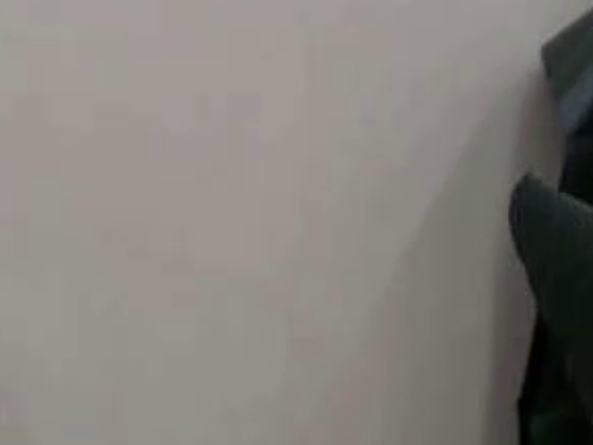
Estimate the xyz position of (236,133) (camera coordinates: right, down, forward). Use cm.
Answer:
(-4.0, -4.3, 43.5)

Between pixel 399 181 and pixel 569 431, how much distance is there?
0.147 m

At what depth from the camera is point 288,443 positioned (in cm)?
46.7

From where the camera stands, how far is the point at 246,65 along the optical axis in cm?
43.0

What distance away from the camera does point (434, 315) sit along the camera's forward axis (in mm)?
467

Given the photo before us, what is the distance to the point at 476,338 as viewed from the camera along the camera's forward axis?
47.4cm

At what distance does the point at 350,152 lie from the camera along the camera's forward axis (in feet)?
1.462

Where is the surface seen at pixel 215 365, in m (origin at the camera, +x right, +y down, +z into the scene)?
(-0.055, 0.073, 0.453)

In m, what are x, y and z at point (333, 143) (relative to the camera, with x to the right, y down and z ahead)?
(0.023, -0.038, 0.444)

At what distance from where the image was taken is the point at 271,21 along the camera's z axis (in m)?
0.429

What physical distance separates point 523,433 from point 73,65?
322 millimetres

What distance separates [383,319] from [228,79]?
158mm

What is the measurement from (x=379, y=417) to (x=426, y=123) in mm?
151

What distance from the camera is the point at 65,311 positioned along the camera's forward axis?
0.435m

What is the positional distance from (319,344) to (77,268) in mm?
167

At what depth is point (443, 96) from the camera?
0.449m

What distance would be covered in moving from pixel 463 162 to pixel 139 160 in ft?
0.694

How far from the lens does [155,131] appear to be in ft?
1.405
